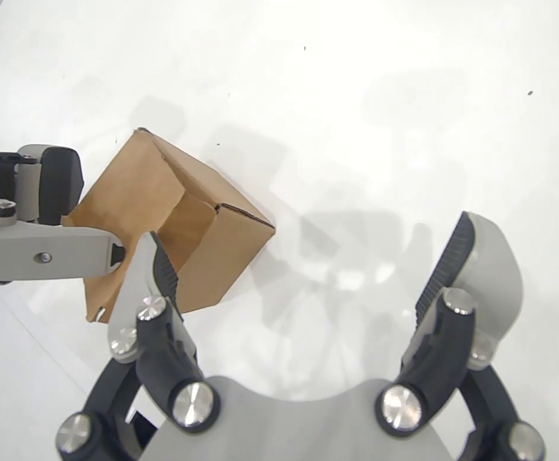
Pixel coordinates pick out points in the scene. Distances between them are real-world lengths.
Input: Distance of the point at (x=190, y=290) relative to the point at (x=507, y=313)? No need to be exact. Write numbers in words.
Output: one hundred fifty-two millimetres
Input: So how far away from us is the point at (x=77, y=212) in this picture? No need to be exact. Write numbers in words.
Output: one hundred sixty-two millimetres
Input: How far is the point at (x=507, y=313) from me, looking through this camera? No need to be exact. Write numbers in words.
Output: seventy-two millimetres
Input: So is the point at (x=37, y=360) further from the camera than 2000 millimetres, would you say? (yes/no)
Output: no
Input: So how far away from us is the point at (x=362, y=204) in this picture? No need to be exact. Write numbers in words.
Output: two hundred millimetres
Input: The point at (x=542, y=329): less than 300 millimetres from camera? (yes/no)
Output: yes
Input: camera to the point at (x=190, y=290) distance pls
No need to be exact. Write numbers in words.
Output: one hundred seventy-three millimetres
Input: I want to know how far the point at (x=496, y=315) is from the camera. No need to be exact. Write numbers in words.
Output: seventy-three millimetres
